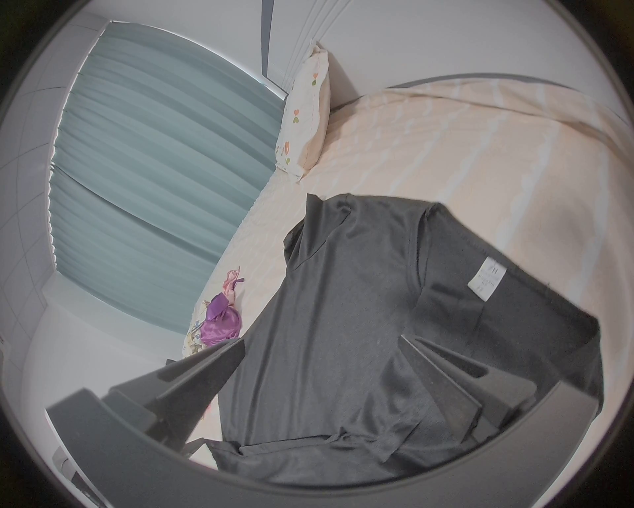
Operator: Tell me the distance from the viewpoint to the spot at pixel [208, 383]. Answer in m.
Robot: Its depth is about 0.056 m.
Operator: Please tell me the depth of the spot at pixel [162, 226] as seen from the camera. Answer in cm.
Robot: The depth is 126.2 cm.
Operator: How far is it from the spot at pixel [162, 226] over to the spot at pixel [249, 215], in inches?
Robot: My estimate is 40.6 in.
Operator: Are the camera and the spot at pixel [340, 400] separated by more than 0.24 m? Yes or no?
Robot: No
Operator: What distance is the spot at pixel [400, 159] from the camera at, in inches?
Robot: It's about 9.2 in away.
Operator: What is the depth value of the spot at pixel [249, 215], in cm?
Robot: About 104.6 cm.
